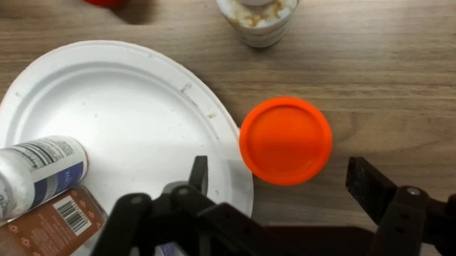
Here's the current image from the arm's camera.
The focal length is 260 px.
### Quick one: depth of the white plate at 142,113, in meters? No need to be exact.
It's 0.21 meters away.

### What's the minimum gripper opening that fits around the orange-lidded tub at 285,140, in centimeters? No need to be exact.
About 5 centimeters across.

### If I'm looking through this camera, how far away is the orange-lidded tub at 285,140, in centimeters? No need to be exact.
About 15 centimeters.

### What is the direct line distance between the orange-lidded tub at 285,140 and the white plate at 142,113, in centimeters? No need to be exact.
Somewhere around 12 centimeters.

